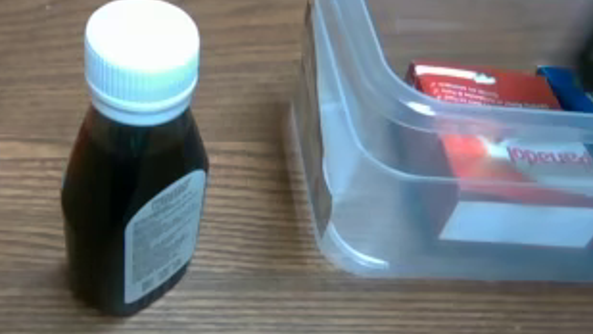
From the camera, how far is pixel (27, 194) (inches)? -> 9.8
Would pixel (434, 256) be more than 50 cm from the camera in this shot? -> No.
